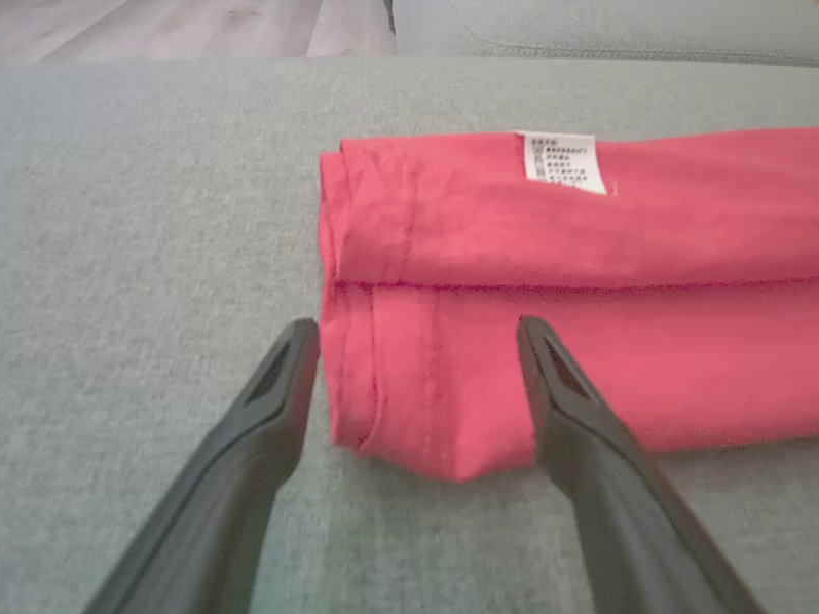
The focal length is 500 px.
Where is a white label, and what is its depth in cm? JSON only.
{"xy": [559, 154], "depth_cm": 17.2}
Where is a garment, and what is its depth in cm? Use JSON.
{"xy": [806, 284], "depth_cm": 15.5}
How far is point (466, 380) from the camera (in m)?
0.12
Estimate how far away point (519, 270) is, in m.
0.14
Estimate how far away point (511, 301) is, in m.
0.14
